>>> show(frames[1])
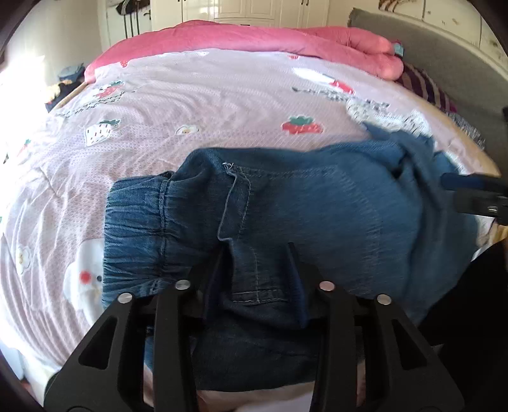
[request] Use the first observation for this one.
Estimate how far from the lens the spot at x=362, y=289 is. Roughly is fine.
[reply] 10cm.
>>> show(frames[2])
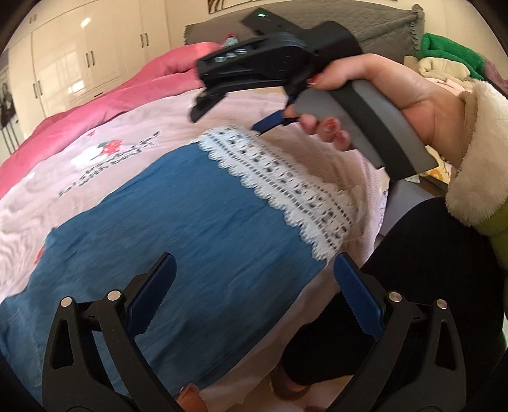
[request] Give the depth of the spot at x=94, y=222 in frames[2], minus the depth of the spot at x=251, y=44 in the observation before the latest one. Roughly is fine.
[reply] -36cm.
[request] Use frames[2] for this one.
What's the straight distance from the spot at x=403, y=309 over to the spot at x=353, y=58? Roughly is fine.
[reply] 15cm.
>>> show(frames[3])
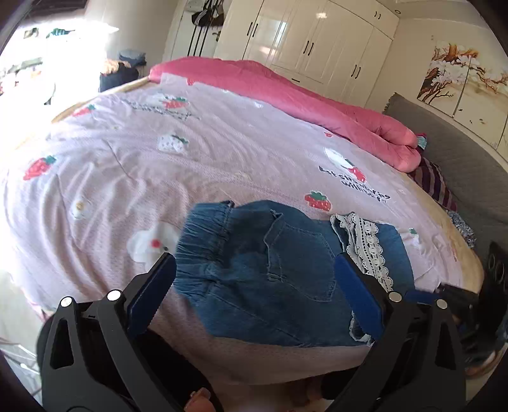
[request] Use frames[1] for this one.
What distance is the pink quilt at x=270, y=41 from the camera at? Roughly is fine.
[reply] 52cm.
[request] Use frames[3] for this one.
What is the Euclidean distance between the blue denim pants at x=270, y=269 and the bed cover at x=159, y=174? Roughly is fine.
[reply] 21cm.
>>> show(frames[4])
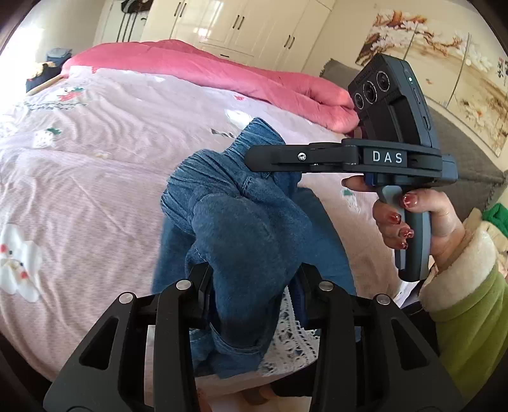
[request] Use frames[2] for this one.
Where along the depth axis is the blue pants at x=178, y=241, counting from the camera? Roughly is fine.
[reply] 16cm.
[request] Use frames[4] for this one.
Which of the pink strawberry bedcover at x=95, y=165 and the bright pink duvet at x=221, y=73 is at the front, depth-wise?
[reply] The pink strawberry bedcover.
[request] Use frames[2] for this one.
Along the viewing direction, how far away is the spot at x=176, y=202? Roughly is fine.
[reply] 18cm.
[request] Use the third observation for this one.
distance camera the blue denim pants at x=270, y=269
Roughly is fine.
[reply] 16cm.
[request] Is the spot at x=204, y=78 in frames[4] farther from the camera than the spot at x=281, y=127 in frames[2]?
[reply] Yep.
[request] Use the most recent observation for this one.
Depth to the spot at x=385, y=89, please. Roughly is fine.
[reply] 11cm.
